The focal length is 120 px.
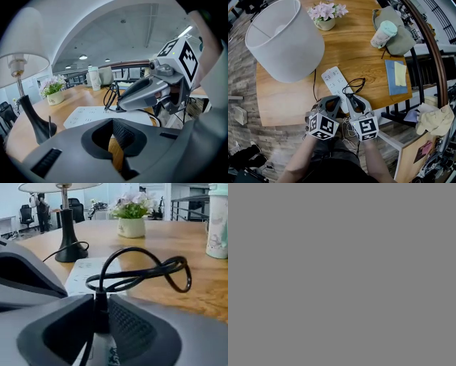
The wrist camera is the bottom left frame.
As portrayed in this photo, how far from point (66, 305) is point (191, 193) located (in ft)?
21.630

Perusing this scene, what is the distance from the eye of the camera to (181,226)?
23.91 inches

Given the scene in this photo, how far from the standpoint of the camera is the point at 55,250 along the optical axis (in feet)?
1.269

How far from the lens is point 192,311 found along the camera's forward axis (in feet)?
0.543

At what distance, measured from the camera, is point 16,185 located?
9.884 feet

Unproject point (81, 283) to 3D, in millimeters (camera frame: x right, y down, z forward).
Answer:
(-50, 14, 190)

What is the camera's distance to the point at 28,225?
157.01 inches

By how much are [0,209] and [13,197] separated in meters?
0.706

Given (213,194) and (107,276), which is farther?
(213,194)

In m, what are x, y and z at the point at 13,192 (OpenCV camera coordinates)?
(-3.945, -2.891, 3.041)

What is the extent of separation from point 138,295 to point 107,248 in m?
0.223

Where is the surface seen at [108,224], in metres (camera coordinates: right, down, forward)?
(-0.031, -0.317, 0.740)

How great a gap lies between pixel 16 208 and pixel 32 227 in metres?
1.079

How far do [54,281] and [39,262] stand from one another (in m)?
0.033

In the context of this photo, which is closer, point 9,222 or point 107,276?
point 107,276

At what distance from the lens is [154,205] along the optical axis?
1.284ft

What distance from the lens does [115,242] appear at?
1.417 feet

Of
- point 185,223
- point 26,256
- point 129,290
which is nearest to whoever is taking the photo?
point 26,256

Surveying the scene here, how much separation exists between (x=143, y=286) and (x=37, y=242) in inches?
19.30

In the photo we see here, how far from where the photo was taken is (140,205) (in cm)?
39.6

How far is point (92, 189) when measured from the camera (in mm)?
3507

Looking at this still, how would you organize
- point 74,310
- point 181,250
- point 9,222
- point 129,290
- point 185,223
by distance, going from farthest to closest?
point 9,222 → point 185,223 → point 181,250 → point 129,290 → point 74,310

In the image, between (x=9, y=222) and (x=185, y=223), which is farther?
(x=9, y=222)
